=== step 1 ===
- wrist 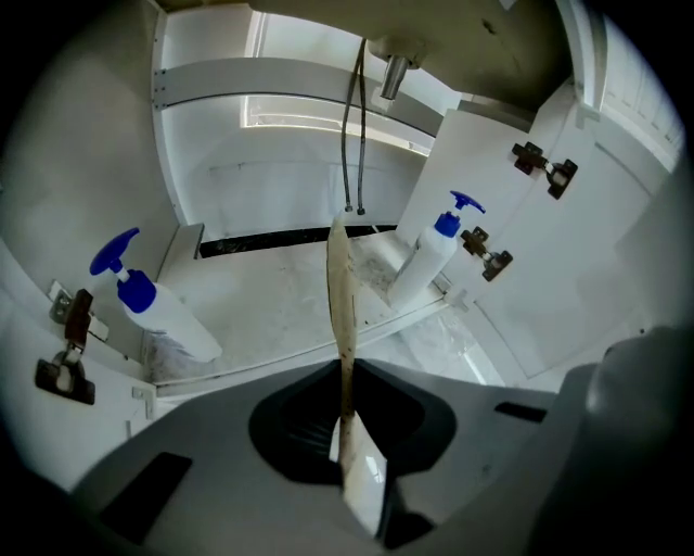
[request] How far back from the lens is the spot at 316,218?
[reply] The picture puts the spot at 316,218 at a depth of 562 mm.
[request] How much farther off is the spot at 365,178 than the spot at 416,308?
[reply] Along the viewing axis, the spot at 365,178 lies beyond the spot at 416,308 by 205 mm.
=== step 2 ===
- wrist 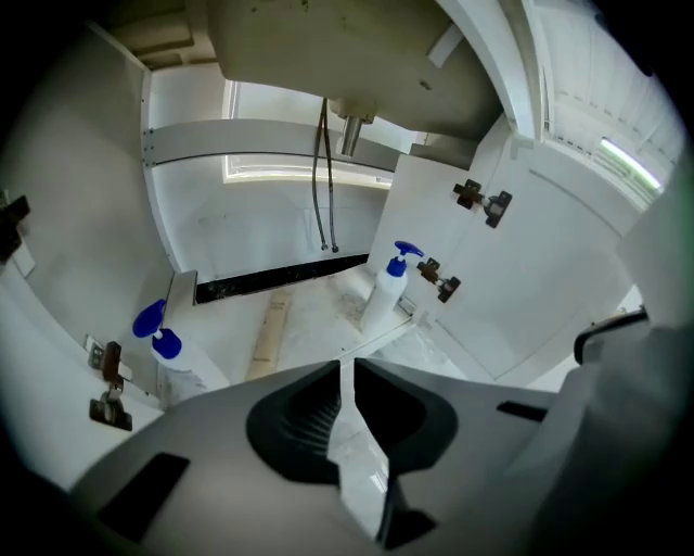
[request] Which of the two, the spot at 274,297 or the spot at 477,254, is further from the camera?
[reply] In this photo, of the spot at 274,297 and the spot at 477,254, the more distant one is the spot at 274,297.
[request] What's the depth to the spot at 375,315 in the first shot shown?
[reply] Measured from the camera, the spot at 375,315 in the first shot shown is 262 mm away.
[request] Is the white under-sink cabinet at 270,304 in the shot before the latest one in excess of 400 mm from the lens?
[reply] No.
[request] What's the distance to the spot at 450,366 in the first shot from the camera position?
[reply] The distance from the camera to the spot at 450,366 in the first shot is 347 mm.
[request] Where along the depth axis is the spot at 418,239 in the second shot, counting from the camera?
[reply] Along the camera's viewing axis, the spot at 418,239 in the second shot is 355 mm out.
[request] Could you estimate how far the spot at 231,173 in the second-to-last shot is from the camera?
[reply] The picture puts the spot at 231,173 in the second-to-last shot at a depth of 332 mm.
